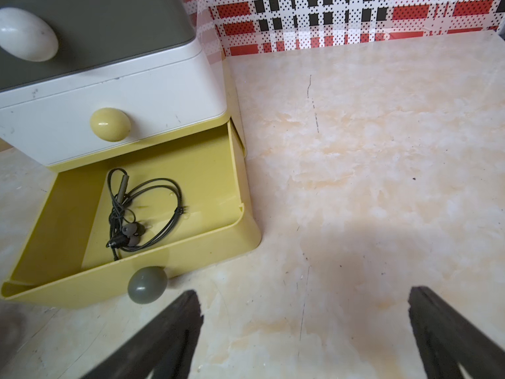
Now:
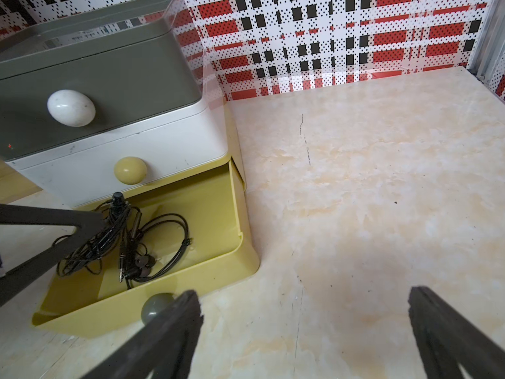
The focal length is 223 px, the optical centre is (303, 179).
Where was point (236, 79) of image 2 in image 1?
[236, 31]
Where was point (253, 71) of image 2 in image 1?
[255, 22]
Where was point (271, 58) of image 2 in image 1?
[276, 8]
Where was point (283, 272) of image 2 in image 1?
[287, 248]
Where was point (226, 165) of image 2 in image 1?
[224, 126]
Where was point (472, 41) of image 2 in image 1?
out of view
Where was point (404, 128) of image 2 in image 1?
[425, 96]
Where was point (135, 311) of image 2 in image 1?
[122, 284]
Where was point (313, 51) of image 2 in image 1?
[325, 2]
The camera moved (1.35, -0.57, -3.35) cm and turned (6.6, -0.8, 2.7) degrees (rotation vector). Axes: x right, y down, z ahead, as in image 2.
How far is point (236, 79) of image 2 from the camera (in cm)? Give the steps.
Match in image 1: (236, 31)
Lens distortion: small, but non-square pixels can throw off triangulation
Depth by eye ≈ 55.8 cm
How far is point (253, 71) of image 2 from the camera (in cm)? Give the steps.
Match in image 1: (255, 22)
Lens distortion: small, but non-square pixels can throw off triangulation
Depth by eye ≈ 54.6 cm
